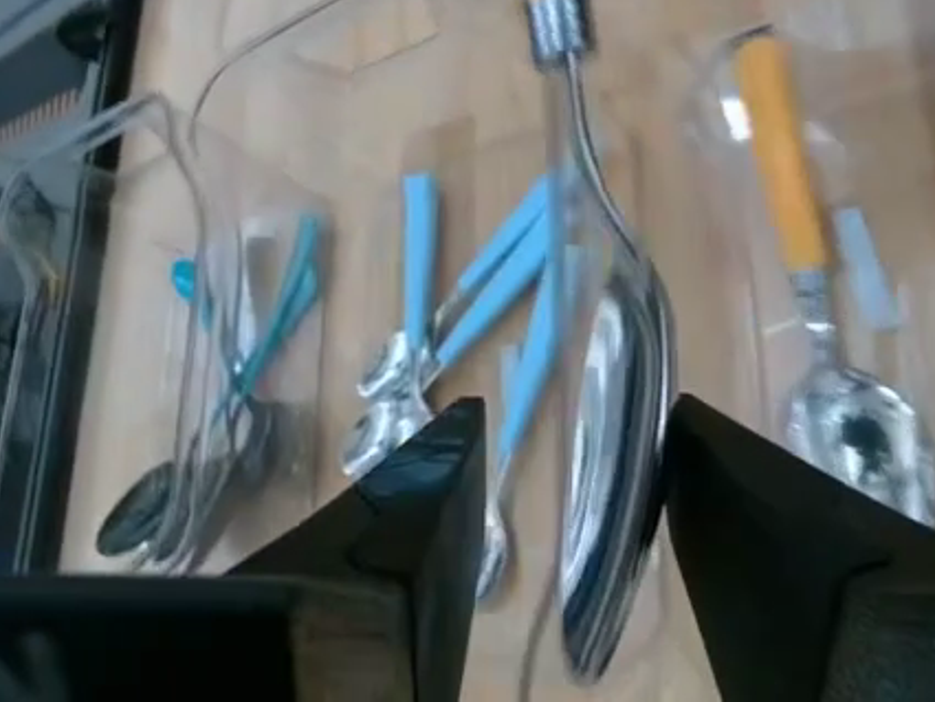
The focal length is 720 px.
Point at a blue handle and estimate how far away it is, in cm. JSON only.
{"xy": [529, 210], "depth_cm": 31.4}
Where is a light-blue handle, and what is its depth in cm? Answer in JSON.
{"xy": [421, 196], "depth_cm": 35.5}
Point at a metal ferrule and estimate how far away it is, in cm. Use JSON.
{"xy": [559, 5], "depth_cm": 10.0}
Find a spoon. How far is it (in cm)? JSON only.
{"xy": [856, 434], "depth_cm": 22.5}
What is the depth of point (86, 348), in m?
0.53
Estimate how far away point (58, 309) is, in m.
0.53
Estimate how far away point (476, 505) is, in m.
0.09
